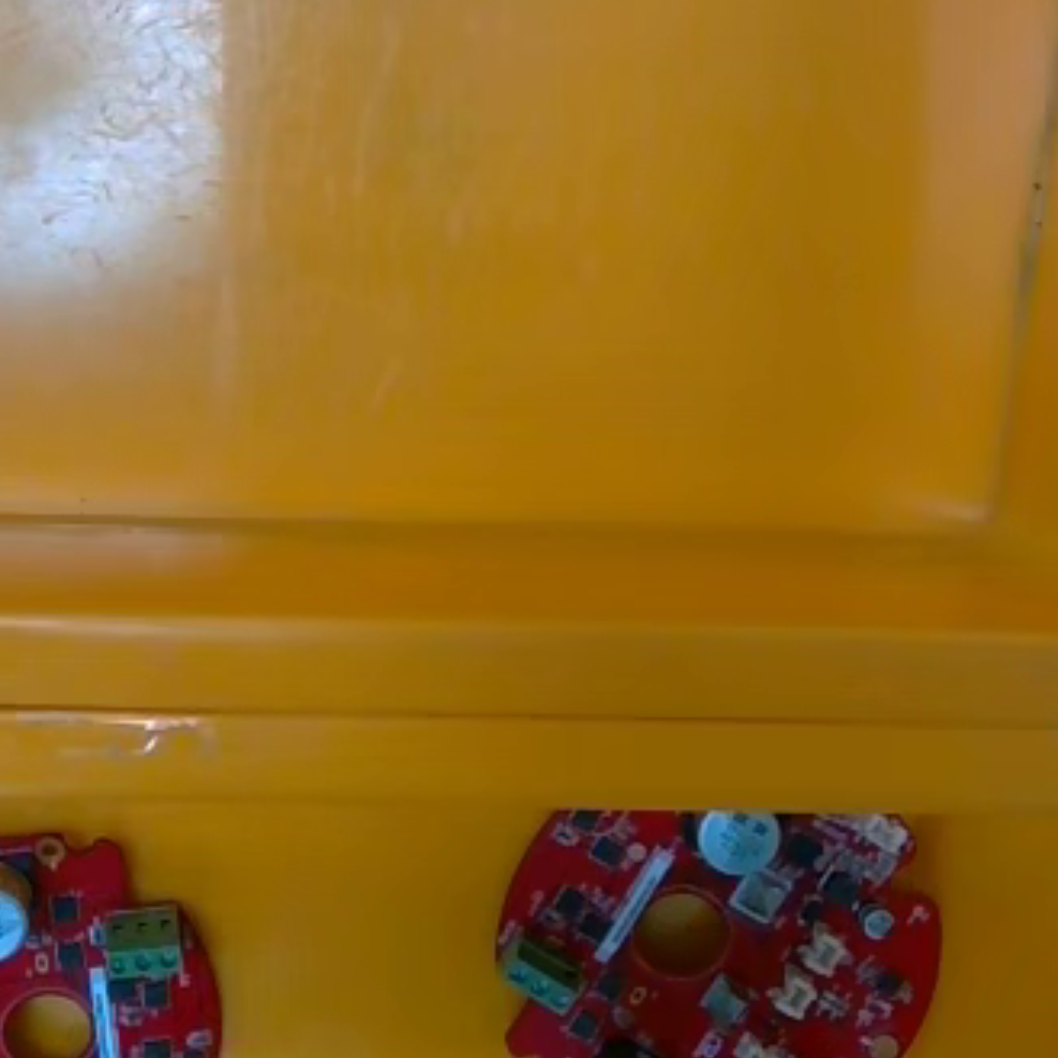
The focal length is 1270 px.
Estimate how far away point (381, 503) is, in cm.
24.9
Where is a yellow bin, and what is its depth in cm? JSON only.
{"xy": [223, 348], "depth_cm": 24.1}
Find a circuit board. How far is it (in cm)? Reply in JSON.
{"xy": [779, 975], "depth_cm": 26.4}
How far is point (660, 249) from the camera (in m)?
0.237
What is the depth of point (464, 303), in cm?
23.9
